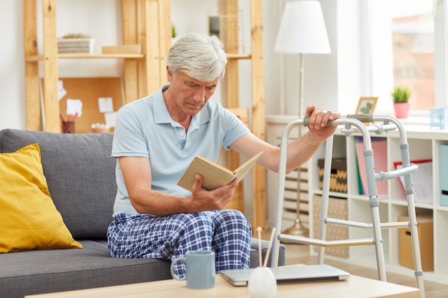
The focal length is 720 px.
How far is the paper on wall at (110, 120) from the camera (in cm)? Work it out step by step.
Endpoints: (111, 112), (111, 127)
Actual size ≈ 10.0 cm
Apparent size = 127 − 112 = 15 px
Distance = focal length × actual size ÷ apparent size = 720 × 10.0 ÷ 15 = 480.0 cm
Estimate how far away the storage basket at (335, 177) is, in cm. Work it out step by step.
Endpoints: (333, 157), (333, 191)
Actual size ≈ 19.7 cm
Apparent size = 191 − 157 = 34 px
Distance = focal length × actual size ÷ apparent size = 720 × 19.7 ÷ 34 = 417.2 cm
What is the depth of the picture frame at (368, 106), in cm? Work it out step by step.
Endpoints: (355, 113), (377, 97)
Actual size ≈ 16.5 cm
Apparent size = √((377 − 355)² + (113 − 97)²) = 27 px
Distance = focal length × actual size ÷ apparent size = 720 × 16.5 ÷ 27 = 440.0 cm
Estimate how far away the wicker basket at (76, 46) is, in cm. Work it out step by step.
Endpoints: (57, 45), (94, 45)
Actual size ≈ 22.5 cm
Apparent size = 94 − 57 = 37 px
Distance = focal length × actual size ÷ apparent size = 720 × 22.5 ÷ 37 = 437.8 cm
